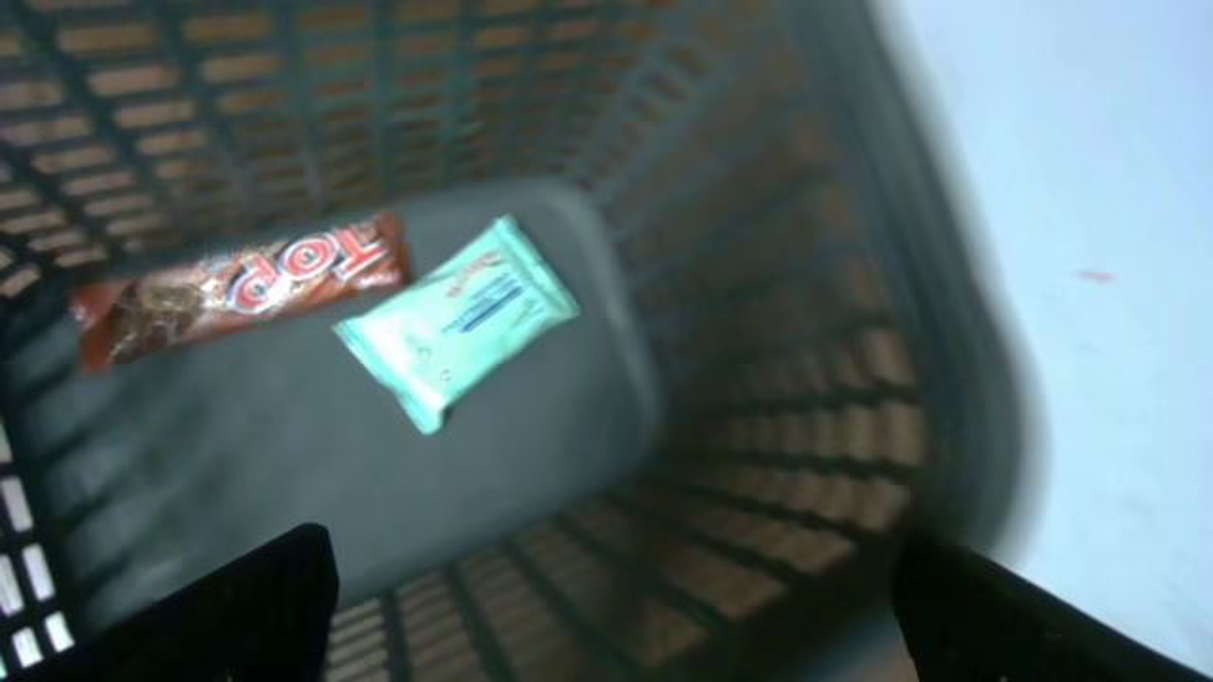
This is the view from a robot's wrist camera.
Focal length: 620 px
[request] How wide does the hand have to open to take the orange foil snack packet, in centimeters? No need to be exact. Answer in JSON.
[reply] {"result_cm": 4}
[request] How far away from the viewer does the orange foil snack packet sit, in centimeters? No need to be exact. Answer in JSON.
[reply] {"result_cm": 36}
